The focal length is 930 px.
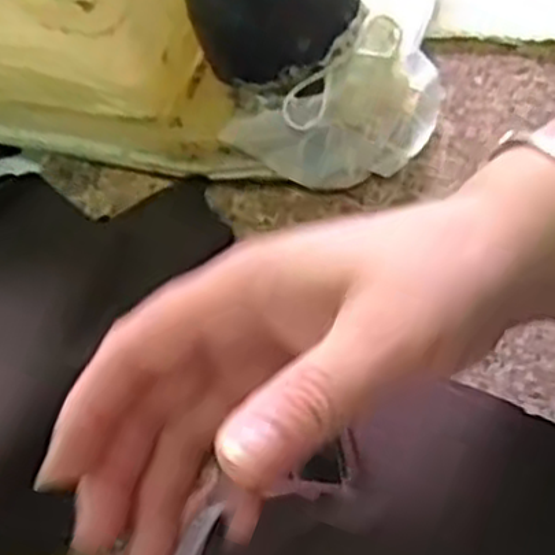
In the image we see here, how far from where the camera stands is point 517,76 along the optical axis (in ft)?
1.54

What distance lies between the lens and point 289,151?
437 millimetres

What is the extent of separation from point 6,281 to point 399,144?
184mm

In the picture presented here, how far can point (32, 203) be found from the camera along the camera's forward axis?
425mm

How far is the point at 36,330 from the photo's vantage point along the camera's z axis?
389 millimetres

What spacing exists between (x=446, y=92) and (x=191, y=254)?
0.501 ft

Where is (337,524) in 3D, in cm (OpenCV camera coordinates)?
(2.1, 8.6, 31.9)

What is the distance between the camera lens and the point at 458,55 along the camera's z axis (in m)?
0.48

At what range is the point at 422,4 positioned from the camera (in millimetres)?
479

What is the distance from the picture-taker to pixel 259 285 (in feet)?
0.83

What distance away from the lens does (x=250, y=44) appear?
0.40 meters

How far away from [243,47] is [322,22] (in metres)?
0.03

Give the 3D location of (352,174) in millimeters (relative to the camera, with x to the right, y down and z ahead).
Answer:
(36, -48, 446)

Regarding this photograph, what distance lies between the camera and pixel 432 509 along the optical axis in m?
0.32

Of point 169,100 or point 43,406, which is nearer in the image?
point 43,406

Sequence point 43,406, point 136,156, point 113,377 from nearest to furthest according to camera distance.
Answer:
point 113,377
point 43,406
point 136,156

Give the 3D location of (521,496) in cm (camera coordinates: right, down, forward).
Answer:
(8.6, 7.7, 31.6)

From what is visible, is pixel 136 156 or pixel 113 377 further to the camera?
pixel 136 156

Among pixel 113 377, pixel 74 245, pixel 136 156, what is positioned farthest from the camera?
pixel 136 156

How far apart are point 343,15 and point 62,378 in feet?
0.61

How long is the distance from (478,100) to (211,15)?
14.2 centimetres

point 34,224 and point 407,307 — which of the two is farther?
point 34,224

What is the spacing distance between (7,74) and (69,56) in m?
0.05
